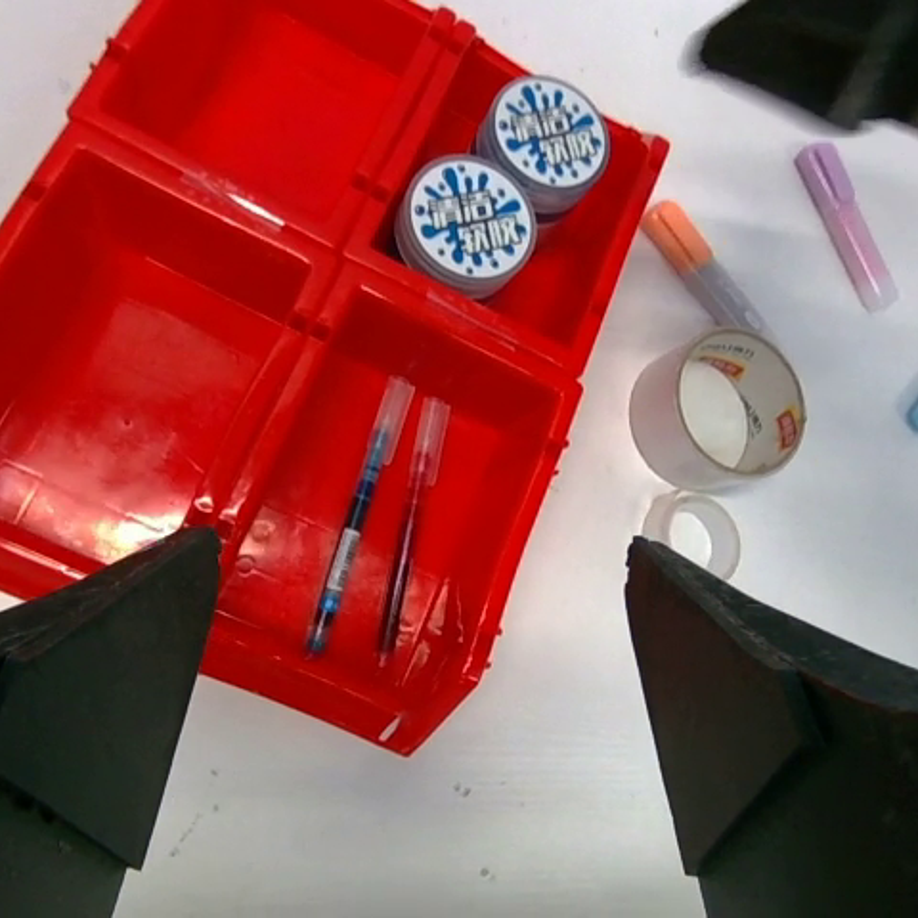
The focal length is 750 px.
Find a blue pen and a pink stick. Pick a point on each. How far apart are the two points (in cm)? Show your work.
Blue pen: pixel (356, 513), depth ≈ 36.7 cm
Pink stick: pixel (844, 224), depth ≈ 48.8 cm
Offset across the image ≈ 35.4 cm
Depth offset = 48.8 − 36.7 = 12.1 cm
Straight-line distance = √(offset across the image² + depth offset²) = √(35.4² + 12.1²) = 37.4 cm
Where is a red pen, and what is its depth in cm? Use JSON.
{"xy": [412, 519], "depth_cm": 37.7}
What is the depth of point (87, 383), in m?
0.348
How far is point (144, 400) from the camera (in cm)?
35.4
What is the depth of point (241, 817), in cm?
33.9
